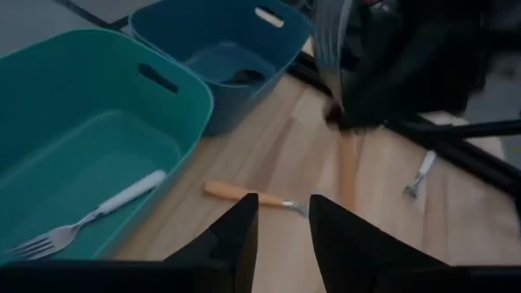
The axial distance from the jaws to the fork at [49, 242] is 0.145 m.
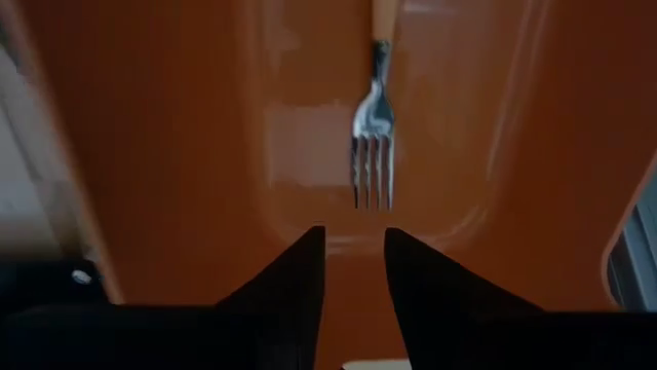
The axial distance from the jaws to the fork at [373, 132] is 0.099 m.
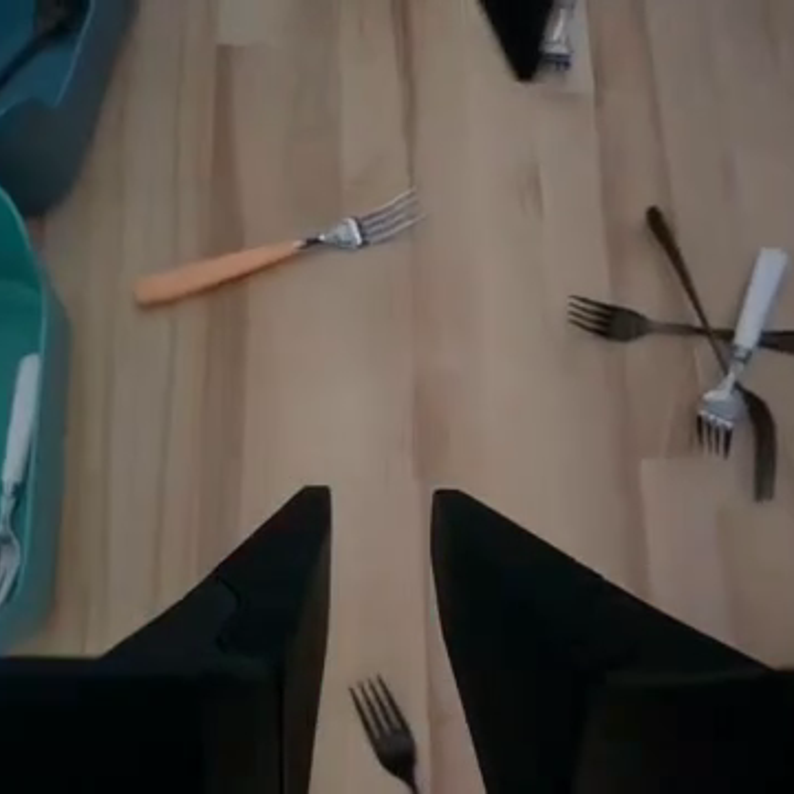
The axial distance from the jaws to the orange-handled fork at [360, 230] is 0.409 m.
